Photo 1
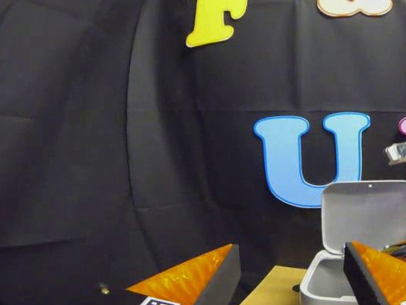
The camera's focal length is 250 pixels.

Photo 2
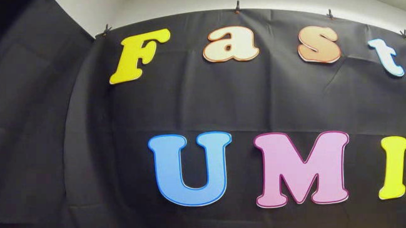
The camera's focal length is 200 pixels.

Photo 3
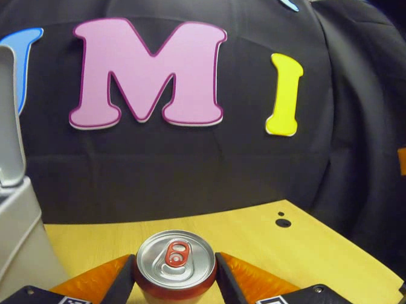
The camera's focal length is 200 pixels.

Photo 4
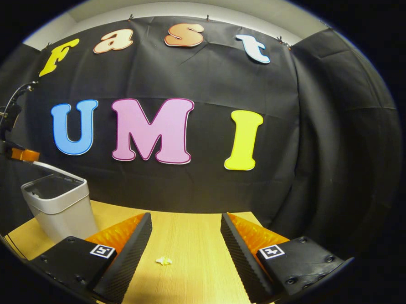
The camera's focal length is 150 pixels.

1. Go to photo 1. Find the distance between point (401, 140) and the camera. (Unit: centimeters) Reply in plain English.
48.9 centimetres, roughly.
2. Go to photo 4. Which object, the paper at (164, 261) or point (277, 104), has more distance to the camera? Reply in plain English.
The farther one is point (277, 104).
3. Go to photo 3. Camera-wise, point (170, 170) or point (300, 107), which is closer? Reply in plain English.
The closer one is point (170, 170).
